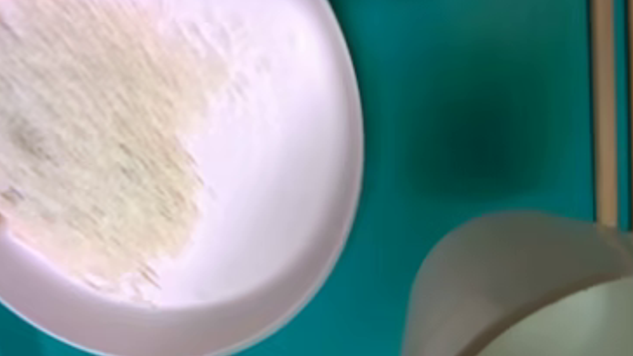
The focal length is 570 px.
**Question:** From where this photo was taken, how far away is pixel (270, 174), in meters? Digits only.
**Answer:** 0.221

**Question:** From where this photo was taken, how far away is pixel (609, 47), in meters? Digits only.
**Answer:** 0.181

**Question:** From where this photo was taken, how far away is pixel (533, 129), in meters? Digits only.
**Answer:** 0.195

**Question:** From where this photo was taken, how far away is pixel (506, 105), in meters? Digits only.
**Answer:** 0.196

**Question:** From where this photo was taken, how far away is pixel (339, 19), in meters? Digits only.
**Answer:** 0.207

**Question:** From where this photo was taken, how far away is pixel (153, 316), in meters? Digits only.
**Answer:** 0.246

